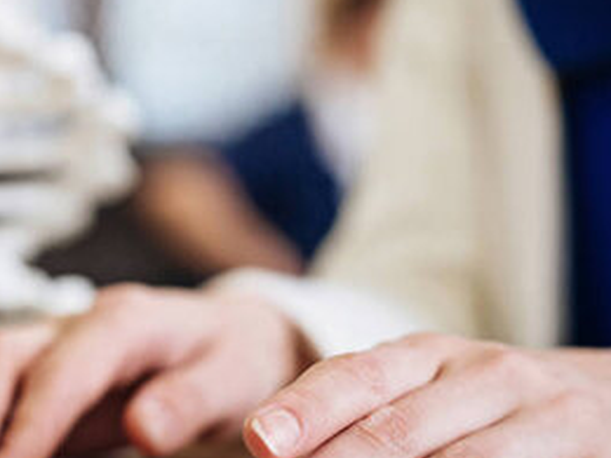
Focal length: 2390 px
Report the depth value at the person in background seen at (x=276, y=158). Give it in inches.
168.8
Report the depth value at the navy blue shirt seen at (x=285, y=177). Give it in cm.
424.9
